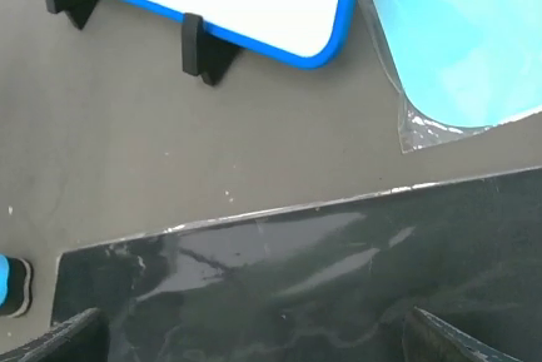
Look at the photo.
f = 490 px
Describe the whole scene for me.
A glossy black sheet lies across the lower part of a grey surface, with the gripper's dark fingers showing at the bottom edge. Above it are a white panel with a blue rim and black supports, and a light blue item with a clear plastic border. A small part of a blue and black object shows at the left edge.
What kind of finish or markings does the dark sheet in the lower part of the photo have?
Shiny, with pale streaky reflections
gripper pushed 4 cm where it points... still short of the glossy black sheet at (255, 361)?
no
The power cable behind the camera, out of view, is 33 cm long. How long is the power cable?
The power cable is 33 cm long.
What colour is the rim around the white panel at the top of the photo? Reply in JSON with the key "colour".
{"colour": "blue"}
